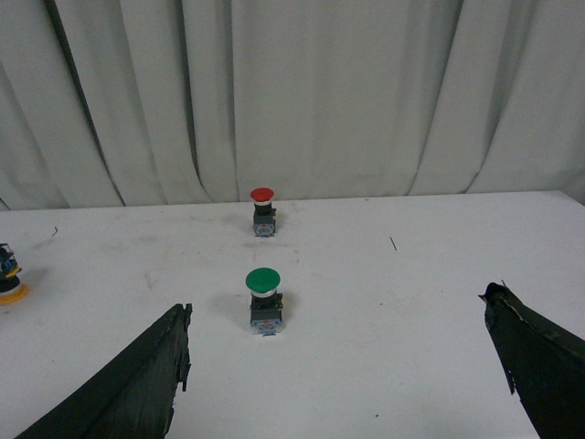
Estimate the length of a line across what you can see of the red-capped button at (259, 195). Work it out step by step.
Actual span ≈ 3.7 cm
Endpoints: (250, 195), (273, 195)
Apparent span = 273 - 250 = 23 px
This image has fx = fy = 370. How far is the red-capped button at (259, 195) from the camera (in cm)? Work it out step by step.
Distance = focal length · actual span / apparent span = 370 · 3.7 / 23 = 59.5 cm
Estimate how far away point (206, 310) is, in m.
0.472
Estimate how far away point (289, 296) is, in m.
0.490
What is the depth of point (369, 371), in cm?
38.6
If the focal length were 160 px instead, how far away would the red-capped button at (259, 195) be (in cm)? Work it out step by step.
Distance = focal length · actual span / apparent span = 160 · 3.7 / 23 = 25.7 cm
